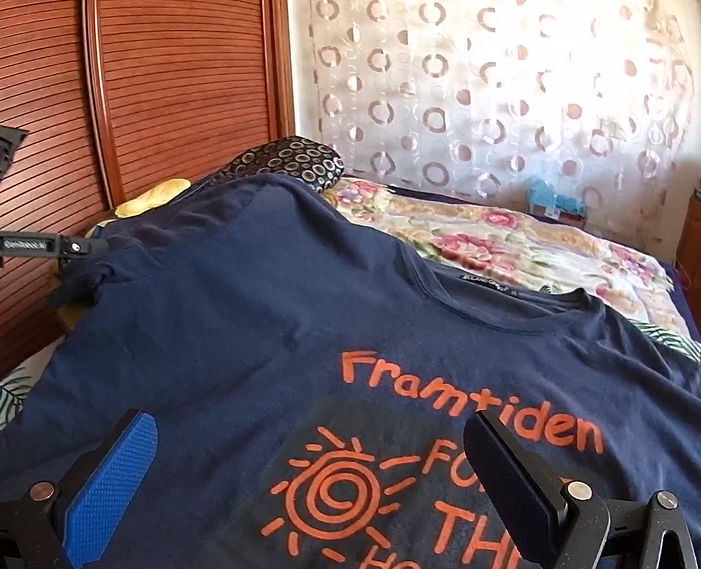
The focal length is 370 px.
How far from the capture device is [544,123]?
1540 mm

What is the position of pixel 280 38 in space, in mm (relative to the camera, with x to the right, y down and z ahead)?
(-230, -915, 1124)

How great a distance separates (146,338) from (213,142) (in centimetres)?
94.1

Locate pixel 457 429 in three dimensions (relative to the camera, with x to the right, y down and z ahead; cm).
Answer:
(7.0, 9.1, 21.5)

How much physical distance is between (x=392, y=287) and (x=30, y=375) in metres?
0.39

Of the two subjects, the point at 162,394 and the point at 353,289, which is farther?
the point at 353,289

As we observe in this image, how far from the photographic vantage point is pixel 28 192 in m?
0.56

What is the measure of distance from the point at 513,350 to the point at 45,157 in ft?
3.07

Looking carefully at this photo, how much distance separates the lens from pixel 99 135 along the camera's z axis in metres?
0.68

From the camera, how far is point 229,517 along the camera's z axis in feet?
0.53

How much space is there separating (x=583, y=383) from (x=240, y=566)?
0.27 metres

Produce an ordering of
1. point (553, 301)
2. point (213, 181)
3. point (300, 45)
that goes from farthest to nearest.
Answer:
point (300, 45) > point (213, 181) > point (553, 301)

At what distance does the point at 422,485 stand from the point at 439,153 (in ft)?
6.34

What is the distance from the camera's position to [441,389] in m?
0.25

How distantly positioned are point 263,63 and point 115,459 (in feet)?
4.48

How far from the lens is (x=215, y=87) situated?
0.97 meters

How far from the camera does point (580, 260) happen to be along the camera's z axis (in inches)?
38.54

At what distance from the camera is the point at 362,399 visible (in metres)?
0.24

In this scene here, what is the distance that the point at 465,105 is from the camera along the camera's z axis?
5.528 ft

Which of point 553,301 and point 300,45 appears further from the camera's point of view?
point 300,45

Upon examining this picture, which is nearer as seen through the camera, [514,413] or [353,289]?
[514,413]

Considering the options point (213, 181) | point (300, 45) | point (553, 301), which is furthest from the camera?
point (300, 45)

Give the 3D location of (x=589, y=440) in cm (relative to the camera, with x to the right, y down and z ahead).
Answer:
(16.6, 10.0, 19.5)
